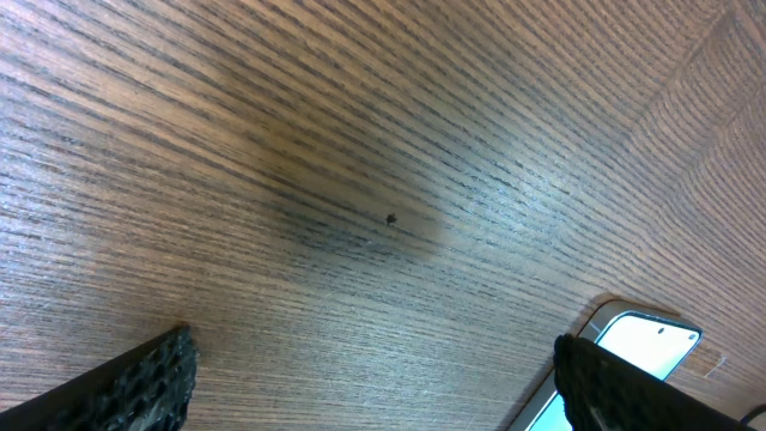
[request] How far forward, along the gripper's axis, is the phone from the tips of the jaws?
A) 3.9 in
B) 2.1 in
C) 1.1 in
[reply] B
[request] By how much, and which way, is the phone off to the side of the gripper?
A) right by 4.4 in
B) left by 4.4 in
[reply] A
